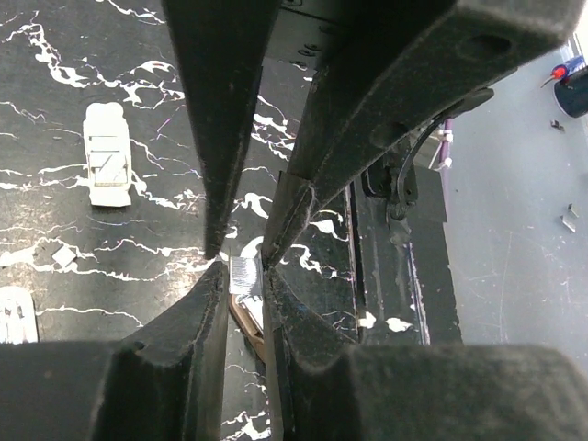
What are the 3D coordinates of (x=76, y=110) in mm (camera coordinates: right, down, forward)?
(-171, -87, 296)

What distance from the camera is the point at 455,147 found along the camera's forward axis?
0.53 metres

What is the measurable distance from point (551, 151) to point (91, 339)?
682 millimetres

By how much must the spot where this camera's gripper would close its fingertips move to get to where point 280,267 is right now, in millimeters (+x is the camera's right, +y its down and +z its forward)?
(6, 22, 198)

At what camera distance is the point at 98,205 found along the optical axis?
0.925 ft

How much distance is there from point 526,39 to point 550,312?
54.9cm

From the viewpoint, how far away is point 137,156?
0.31 meters

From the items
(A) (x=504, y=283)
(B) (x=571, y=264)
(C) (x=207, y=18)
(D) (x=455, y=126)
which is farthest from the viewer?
(B) (x=571, y=264)

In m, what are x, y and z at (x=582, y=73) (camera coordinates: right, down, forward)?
(0.455, -0.233, 0.681)

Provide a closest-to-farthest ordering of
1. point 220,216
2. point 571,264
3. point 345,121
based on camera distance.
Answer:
1. point 345,121
2. point 220,216
3. point 571,264

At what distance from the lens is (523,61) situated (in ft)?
0.24

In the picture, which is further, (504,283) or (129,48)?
(504,283)

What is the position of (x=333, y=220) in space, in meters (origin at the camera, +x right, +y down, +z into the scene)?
(0.037, 0.000, 0.391)

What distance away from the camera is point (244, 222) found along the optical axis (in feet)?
1.12

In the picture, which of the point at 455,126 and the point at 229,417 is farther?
the point at 455,126

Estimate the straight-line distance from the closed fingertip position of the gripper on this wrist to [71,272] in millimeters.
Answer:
178

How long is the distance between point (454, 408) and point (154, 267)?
0.29 m

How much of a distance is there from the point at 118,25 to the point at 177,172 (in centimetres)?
14.6

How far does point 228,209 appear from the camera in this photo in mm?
125

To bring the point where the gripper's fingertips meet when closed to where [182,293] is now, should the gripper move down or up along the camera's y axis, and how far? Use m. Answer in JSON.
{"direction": "down", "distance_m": 0.037}

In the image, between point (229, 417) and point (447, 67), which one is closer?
point (447, 67)

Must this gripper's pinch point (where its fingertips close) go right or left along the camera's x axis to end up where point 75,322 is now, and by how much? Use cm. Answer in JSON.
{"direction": "left", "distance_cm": 12.9}

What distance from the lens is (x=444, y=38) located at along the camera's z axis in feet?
0.23

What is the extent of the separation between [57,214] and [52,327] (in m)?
0.08

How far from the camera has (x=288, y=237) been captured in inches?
5.34

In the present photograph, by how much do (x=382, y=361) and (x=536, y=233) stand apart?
1.999 ft

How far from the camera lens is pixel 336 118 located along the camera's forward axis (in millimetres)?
103
